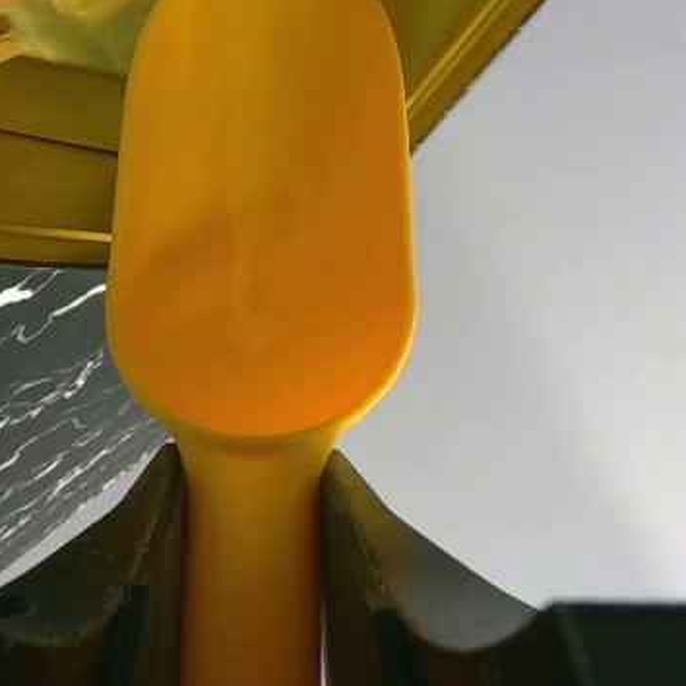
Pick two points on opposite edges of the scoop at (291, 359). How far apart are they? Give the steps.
True size ≈ 4.4 cm
Opposite edges: (115, 359), (404, 359)
Size in the image = 404 − 115 = 289 px
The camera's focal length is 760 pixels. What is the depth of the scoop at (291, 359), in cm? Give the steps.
Distance from the camera = focal length × true size / size in the image = 760 × 4.4 / 289 = 11.6 cm
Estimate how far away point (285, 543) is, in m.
0.117
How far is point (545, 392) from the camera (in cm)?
61.7
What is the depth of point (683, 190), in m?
0.482
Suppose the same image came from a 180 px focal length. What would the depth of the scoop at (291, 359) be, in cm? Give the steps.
Distance from the camera = focal length × true size / size in the image = 180 × 4.4 / 289 = 2.7 cm
